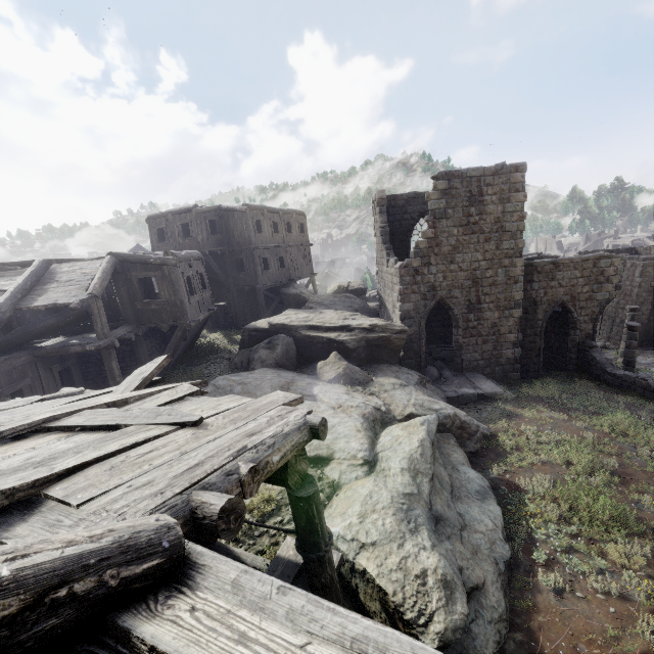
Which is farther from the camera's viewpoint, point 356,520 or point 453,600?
point 356,520

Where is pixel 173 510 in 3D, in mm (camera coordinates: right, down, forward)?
(-1086, 1295, 2309)

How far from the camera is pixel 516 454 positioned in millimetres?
10188

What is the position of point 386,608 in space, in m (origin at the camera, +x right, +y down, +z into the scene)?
(0.90, 4.23, 4.91)

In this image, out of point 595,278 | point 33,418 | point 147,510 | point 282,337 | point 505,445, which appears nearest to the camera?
point 147,510

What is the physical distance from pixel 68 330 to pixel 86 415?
12.2 meters

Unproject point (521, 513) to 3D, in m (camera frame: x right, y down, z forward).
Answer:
(4.62, 4.42, 7.76)

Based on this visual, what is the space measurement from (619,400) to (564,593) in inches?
464

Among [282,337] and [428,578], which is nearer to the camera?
[428,578]

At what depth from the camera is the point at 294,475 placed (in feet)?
13.4

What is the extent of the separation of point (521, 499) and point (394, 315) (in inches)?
408

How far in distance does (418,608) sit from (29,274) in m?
15.3

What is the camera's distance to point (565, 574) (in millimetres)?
6242

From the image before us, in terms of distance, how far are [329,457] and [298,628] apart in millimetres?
6801

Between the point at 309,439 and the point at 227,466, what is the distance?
1.33 metres

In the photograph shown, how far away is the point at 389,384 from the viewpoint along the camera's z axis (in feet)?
41.2

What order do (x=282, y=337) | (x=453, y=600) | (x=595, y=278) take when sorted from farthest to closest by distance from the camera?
(x=595, y=278) > (x=282, y=337) > (x=453, y=600)

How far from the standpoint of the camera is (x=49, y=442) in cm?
342

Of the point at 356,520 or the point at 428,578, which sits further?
the point at 356,520

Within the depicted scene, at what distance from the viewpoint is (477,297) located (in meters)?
16.0

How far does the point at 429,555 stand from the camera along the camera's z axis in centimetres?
538

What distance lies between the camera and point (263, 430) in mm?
3672

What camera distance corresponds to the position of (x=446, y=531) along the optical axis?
6.41 m
